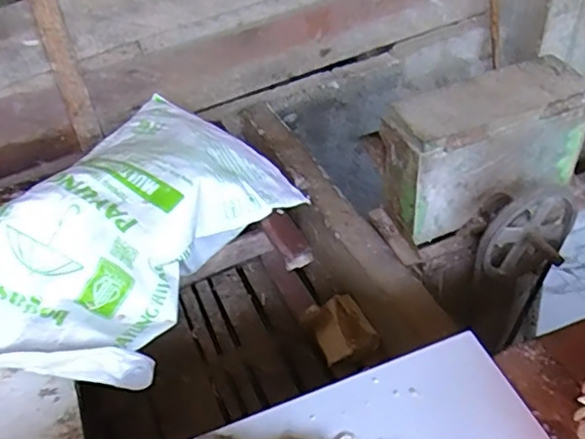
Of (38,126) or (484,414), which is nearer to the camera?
(484,414)

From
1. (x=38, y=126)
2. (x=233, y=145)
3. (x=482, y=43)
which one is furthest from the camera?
(x=482, y=43)

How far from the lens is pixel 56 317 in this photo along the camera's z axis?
3.295 ft

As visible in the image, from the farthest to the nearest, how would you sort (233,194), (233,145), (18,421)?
(233,145), (233,194), (18,421)

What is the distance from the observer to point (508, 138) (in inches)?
39.65

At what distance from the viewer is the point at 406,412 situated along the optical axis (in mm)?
663

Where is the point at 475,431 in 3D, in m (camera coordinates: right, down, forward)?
(0.201, 0.232, 0.636)

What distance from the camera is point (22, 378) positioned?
100.3cm

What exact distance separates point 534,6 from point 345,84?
2.080 feet

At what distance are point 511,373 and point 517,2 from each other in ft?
4.944

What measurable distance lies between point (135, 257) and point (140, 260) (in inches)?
0.44

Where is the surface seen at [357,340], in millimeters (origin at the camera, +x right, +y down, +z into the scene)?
(136, 254, 1223)

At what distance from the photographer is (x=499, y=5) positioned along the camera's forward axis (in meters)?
1.886

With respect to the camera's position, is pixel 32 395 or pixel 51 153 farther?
pixel 51 153

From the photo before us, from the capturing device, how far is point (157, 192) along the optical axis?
1076 mm

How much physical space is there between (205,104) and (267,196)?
0.587 meters

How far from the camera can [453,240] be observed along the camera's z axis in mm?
1099

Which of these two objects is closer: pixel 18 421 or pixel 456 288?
pixel 18 421

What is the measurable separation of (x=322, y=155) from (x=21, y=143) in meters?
0.882

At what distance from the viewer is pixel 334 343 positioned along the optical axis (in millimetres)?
1175

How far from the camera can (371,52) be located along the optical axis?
74.51 inches

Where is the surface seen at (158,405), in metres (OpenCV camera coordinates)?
(-0.265, 0.367, 1.151)

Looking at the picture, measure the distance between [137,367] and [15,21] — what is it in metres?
0.907
